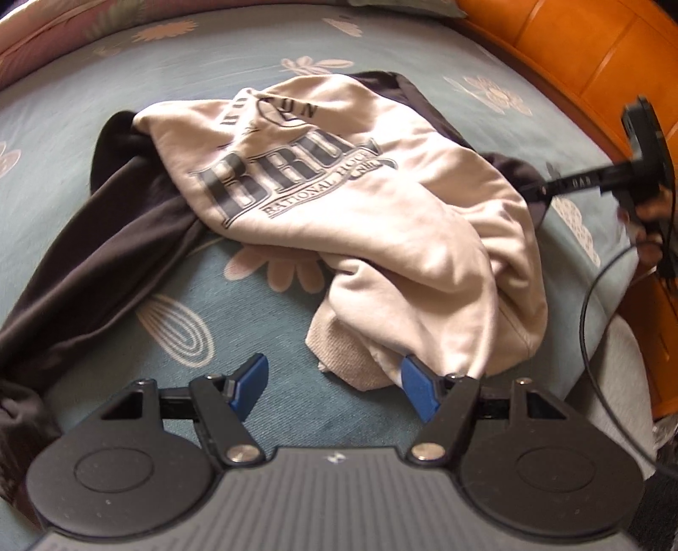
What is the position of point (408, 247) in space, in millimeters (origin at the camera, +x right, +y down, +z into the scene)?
(45, -23, 192)

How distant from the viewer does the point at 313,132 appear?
0.253 metres

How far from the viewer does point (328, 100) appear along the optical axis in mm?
317

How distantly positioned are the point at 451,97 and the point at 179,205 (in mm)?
465

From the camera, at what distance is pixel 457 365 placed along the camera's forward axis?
0.579 ft

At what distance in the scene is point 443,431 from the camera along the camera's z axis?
0.228ft

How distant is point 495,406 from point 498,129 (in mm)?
502

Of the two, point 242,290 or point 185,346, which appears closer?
point 185,346

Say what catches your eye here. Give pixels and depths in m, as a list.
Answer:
- bed (263,339): 0.206 m

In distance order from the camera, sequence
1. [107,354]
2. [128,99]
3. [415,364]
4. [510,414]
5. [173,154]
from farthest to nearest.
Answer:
[128,99] → [173,154] → [107,354] → [415,364] → [510,414]

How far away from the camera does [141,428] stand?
2.44 inches

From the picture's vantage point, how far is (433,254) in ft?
0.619

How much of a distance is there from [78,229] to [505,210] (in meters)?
0.346

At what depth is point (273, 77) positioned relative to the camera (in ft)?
1.199

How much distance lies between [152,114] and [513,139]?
0.516m

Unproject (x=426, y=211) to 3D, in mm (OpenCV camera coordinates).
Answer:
(61, -50, 203)

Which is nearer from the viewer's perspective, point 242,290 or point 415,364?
point 415,364

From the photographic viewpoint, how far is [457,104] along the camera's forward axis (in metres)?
0.433
